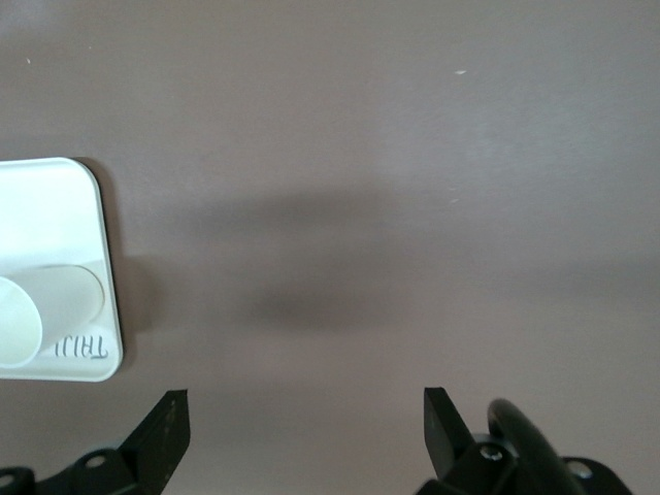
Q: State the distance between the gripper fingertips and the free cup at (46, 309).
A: 26.9 cm
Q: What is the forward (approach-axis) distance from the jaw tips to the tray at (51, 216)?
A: 22.9 cm
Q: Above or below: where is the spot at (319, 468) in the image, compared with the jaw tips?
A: below
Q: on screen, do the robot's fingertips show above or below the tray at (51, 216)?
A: below
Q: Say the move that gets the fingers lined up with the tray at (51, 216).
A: left by 25.8 cm, then up by 6.6 cm
